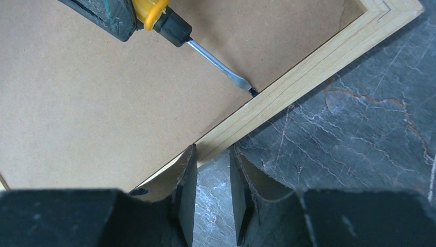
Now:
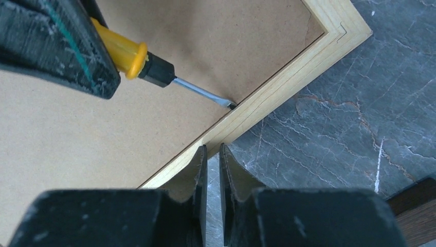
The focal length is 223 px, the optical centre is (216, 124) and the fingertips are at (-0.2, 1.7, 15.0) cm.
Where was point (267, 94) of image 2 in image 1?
[292, 80]
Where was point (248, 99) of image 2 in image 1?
[271, 85]
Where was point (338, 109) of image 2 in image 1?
[377, 107]
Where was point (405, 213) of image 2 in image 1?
out of view
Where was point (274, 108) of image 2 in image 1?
[298, 96]
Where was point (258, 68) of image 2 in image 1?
[285, 53]
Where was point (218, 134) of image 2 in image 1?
[236, 122]
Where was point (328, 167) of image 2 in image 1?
[362, 178]
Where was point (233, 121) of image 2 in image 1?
[253, 108]
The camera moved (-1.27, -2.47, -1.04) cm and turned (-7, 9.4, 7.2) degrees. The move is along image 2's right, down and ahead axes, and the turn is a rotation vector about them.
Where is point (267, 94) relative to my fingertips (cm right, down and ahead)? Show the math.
Same point in image 1: (292, 80)
Lens distortion: small
Corrected for the turn = (292, 80) rotated by (7, -9.4, -7.2) degrees = (247, 46)
Parallax in y = 46 - 94 = -48 px
Pixels from centre = 46 - 124 = -78 px
Depth = (focal length * move down - pixels from centre * move ahead) / parallax = (223 * (-2.47) - (-78) * (-1.04)) / (-48) = (-550.81 - 81.12) / (-48) = -631.93 / (-48) = 13.2 cm
Right of the camera = (x - centre x) * depth / focal length = (267 - 216) * 13.2 / 223 = 3.0 cm
Down from the camera = (y - centre y) * depth / focal length = (94 - 124) * 13.2 / 223 = -1.8 cm
From the fingertips = (right, down, depth) - fingertips = (3.0, -1.8, 13.2) - (-0.2, 1.7, 15.0) = (3.2, -3.5, -1.8) cm
Would closing now pinch that exact spot? no
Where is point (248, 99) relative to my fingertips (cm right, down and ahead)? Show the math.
Same point in image 1: (271, 85)
Lens distortion: small
Corrected for the turn = (271, 85) rotated by (7, -9.4, -7.2) degrees = (227, 53)
Parallax in y = 53 - 99 = -46 px
Pixels from centre = 53 - 124 = -71 px
Depth = (focal length * move down - pixels from centre * move ahead) / parallax = (223 * (-2.47) - (-71) * (-1.04)) / (-46) = (-550.81 - 73.84) / (-46) = -624.65 / (-46) = 13.6 cm
Right of the camera = (x - centre x) * depth / focal length = (248 - 216) * 13.6 / 223 = 2.0 cm
Down from the camera = (y - centre y) * depth / focal length = (99 - 124) * 13.6 / 223 = -1.5 cm
From the fingertips = (right, down, depth) - fingertips = (2.0, -1.5, 13.6) - (-0.2, 1.7, 15.0) = (2.2, -3.2, -1.4) cm
Would closing now pinch that exact spot? no
